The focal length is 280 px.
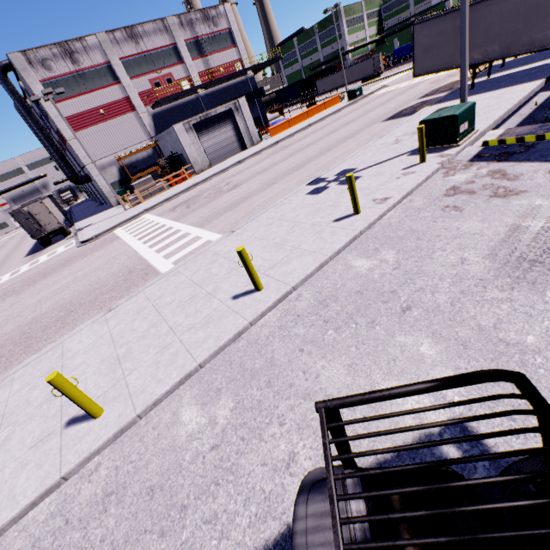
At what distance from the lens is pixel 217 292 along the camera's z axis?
24.1 feet

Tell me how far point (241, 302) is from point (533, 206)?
6681 mm

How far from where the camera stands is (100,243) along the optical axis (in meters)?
19.4

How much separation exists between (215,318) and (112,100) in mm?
34699

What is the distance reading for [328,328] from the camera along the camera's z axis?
511 cm

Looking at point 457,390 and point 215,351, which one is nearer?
point 457,390

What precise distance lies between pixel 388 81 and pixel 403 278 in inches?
1922

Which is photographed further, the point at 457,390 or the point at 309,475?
the point at 457,390

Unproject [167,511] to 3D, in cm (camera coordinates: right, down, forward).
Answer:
(-139, 305, 354)

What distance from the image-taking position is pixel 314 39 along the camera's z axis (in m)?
72.5

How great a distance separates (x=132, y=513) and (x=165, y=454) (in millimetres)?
730

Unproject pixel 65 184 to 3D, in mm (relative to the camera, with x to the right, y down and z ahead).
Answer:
(-60827, -26354, 79938)

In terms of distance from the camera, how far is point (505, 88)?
44.8ft

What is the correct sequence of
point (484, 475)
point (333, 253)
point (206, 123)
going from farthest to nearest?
point (206, 123) > point (333, 253) > point (484, 475)

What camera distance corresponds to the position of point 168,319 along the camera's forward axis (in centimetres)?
713

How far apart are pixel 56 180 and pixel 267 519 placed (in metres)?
102

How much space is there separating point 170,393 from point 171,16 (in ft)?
137

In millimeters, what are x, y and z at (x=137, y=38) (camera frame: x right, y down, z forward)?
(-14921, -25613, 29750)

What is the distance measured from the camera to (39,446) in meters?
5.08

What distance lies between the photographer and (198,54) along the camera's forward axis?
33.7 meters

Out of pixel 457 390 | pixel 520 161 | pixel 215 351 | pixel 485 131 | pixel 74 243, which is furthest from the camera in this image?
pixel 74 243

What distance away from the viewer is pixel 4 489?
4559 mm
